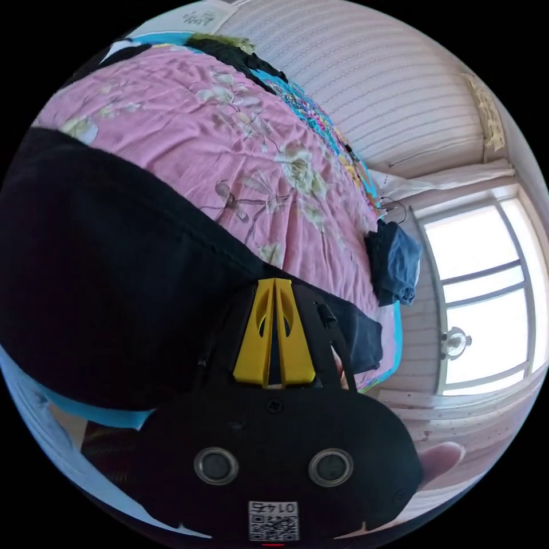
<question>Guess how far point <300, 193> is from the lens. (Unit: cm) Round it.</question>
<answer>About 26cm from the camera.</answer>
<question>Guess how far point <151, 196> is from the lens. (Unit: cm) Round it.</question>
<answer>About 9cm from the camera.</answer>
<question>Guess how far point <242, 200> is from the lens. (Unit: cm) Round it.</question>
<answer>About 17cm from the camera.</answer>
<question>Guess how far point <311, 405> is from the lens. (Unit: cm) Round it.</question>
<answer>About 4cm from the camera.</answer>
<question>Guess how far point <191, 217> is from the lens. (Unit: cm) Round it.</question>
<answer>About 11cm from the camera.</answer>
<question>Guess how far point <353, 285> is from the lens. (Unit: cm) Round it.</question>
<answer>About 32cm from the camera.</answer>
